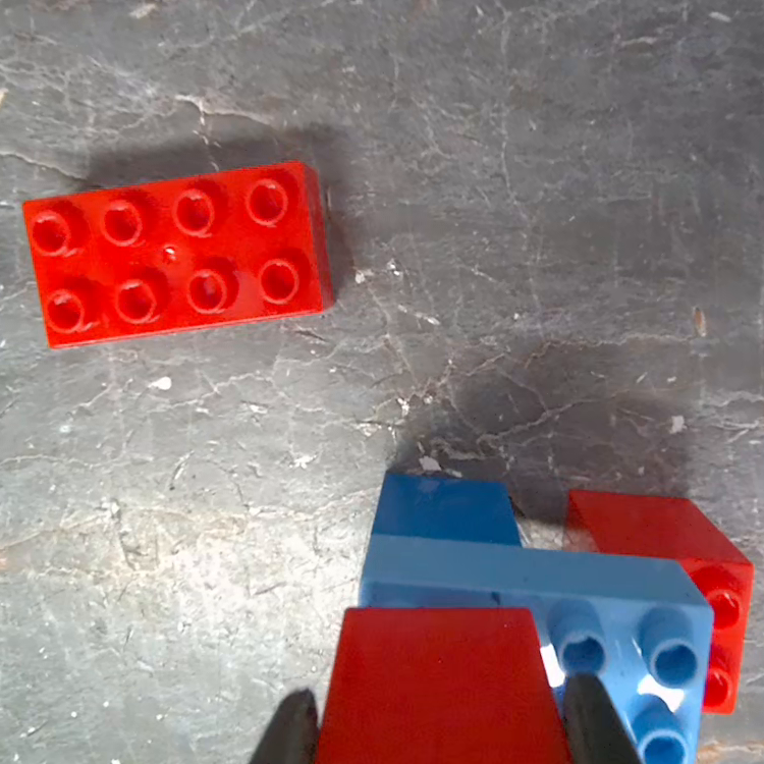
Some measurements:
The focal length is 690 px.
If x increases rightward in the image, is the image x of the long red brick near (183, 253) minus the image x of the giraffe positive or negative?
(A) positive (B) negative
B

If this photo were rotated a full 360 degrees, would the long red brick near (183, 253) end up to the left or right of the giraffe?
(A) left (B) right
A

